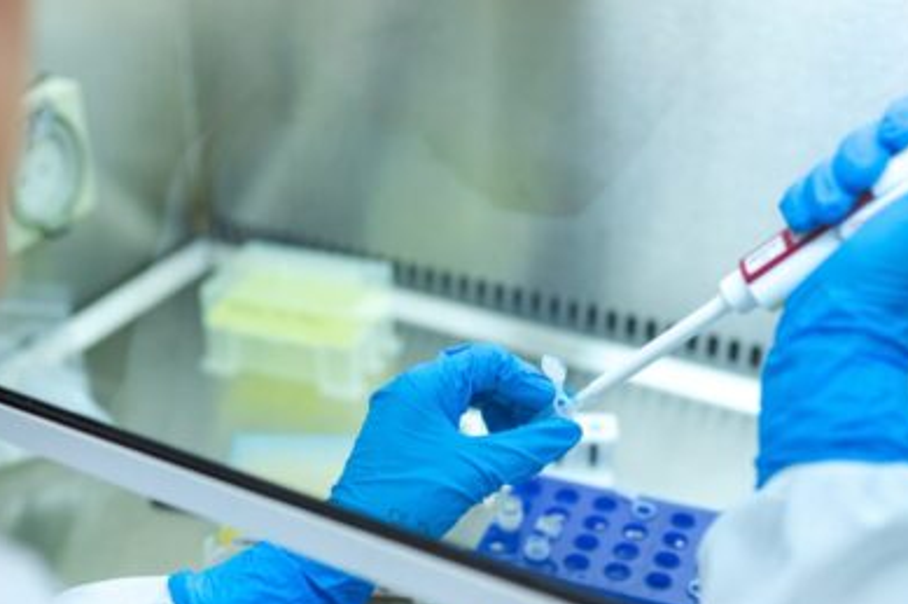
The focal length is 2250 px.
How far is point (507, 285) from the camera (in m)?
1.282
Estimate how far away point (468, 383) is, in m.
1.010
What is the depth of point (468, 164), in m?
1.279
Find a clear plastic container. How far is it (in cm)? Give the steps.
Position in the image: (302, 320)
Edges: (204, 304), (395, 334)
Apparent size = sqrt((395 - 204)**2 + (334 - 304)**2) = 193 px
Physical size ~ 11.5 cm
Depth = focal length * physical size / apparent size = 2250 * 11.5 / 193 = 134.1 cm
